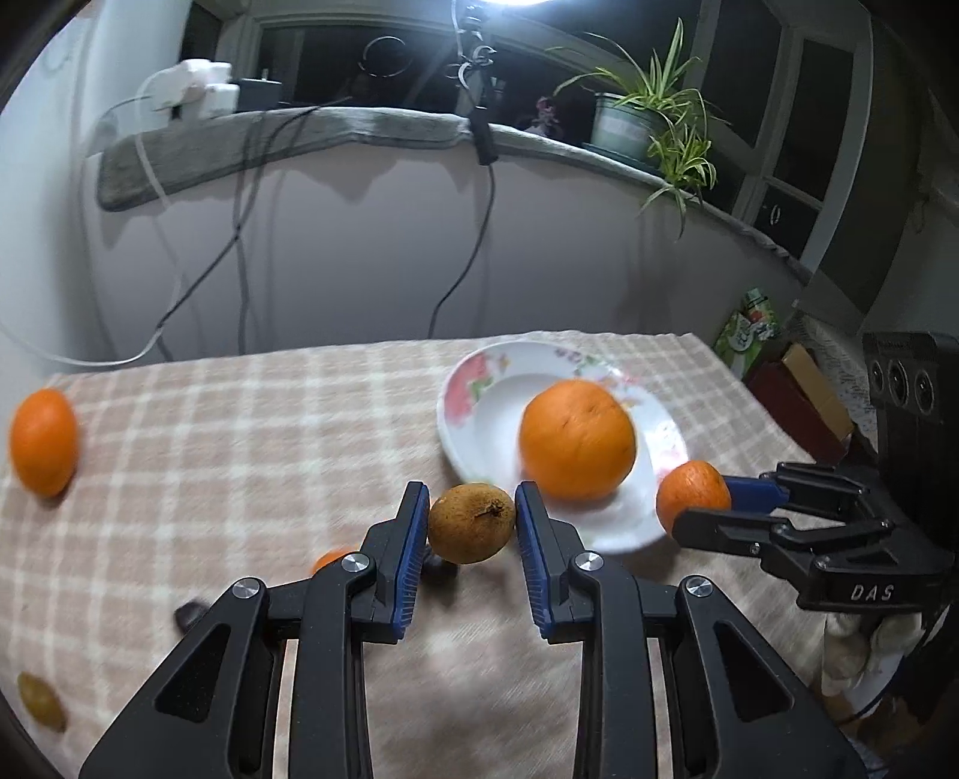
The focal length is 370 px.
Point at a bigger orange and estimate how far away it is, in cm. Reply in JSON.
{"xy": [577, 436], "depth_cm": 18.4}
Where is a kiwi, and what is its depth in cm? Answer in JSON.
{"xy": [474, 518], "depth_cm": 11.1}
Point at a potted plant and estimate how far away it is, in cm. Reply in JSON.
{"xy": [644, 103], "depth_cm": 36.1}
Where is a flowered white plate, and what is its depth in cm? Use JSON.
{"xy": [487, 390], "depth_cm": 25.6}
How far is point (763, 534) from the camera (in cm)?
10.4
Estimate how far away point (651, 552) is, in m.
0.200
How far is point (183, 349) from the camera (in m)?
0.372
